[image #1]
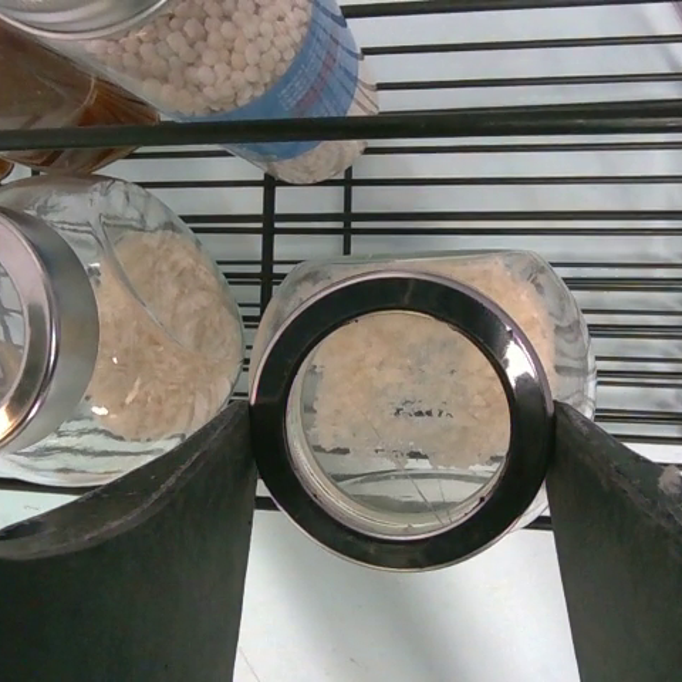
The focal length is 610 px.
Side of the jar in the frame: left.
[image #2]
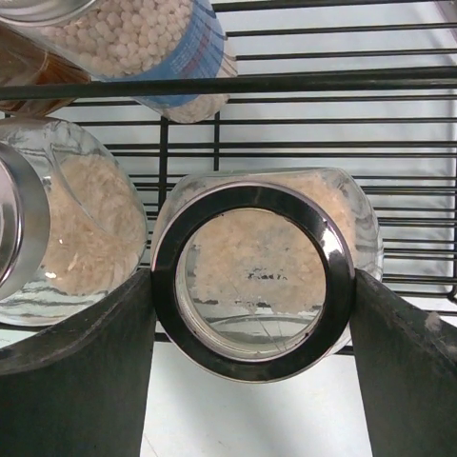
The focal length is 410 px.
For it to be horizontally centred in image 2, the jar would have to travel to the right.
